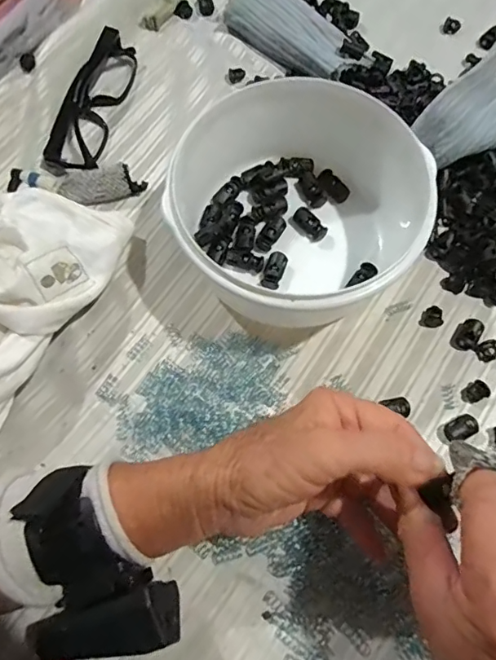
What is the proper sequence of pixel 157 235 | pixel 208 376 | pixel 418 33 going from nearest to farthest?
pixel 208 376
pixel 157 235
pixel 418 33

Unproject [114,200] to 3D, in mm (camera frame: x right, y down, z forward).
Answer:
(-102, -100, 378)

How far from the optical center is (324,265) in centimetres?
36.3

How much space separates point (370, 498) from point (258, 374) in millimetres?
106

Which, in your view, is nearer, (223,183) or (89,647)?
(89,647)

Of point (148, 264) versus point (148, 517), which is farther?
point (148, 264)

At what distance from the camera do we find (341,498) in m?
0.278

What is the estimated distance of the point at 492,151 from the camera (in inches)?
14.53

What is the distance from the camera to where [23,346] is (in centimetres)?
30.7

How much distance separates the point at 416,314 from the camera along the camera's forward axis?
35.0cm

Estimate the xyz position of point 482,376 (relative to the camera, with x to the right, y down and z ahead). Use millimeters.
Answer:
(161, 32, 337)

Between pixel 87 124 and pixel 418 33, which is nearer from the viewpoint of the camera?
pixel 87 124

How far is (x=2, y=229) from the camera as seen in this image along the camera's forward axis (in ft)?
1.120

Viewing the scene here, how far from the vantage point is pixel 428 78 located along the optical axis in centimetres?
41.1

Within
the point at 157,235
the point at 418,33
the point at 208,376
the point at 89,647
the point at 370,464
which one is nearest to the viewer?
the point at 370,464

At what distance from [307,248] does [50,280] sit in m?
0.180

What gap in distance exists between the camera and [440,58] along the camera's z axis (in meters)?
0.431

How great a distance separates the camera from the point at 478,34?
0.443 meters

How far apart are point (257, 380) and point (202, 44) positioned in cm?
31.8

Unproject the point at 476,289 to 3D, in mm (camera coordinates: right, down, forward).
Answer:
(163, -29, 351)

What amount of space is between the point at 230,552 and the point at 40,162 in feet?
1.054

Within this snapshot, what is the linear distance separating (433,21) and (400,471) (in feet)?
1.420

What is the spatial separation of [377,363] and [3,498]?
0.786 ft
